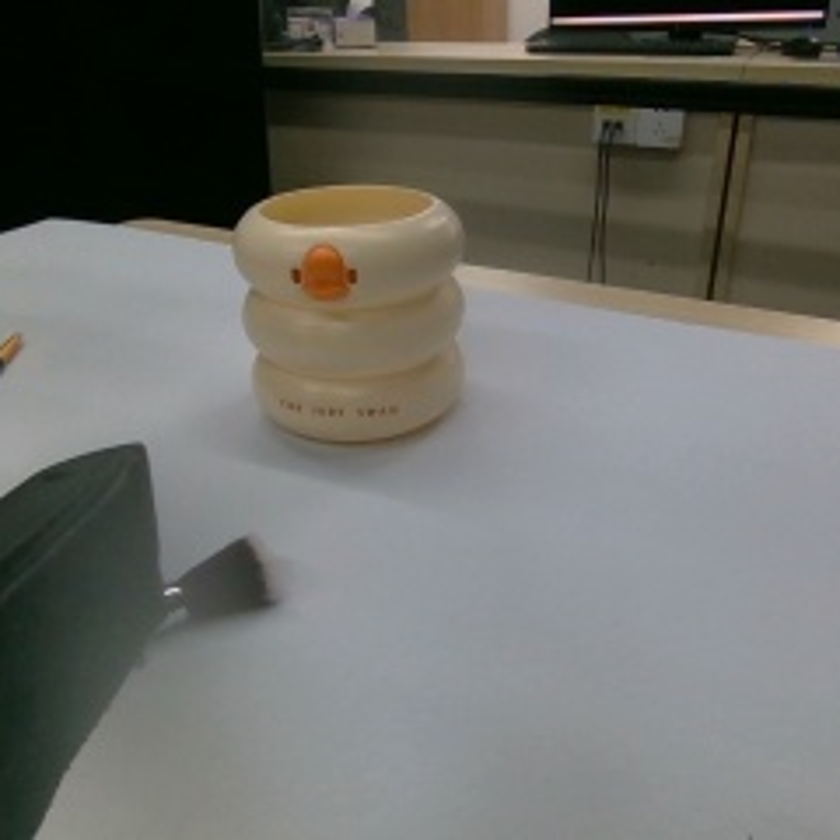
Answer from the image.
- need width of the cream ribbed holder
Tell me briefly.
- About 96 mm across.
